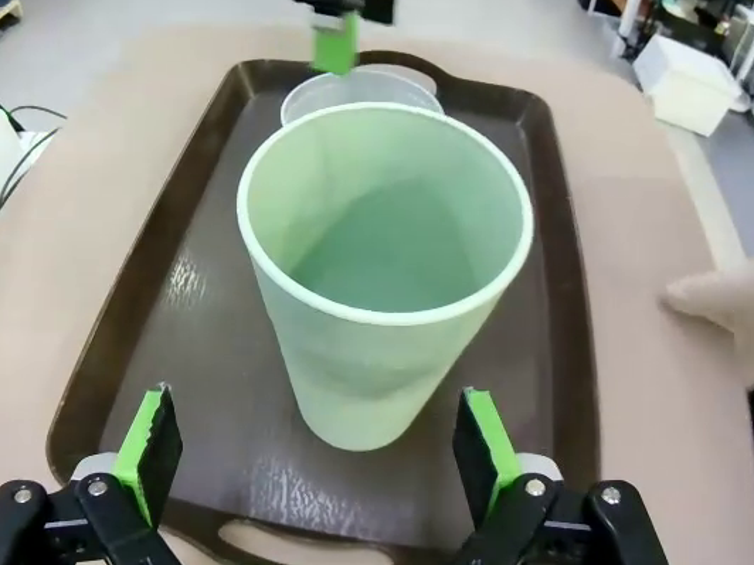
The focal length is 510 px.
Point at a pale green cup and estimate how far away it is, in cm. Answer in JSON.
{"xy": [386, 220], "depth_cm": 21.0}
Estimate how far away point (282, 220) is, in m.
0.183
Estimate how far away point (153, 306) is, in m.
0.314
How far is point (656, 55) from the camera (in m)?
1.718
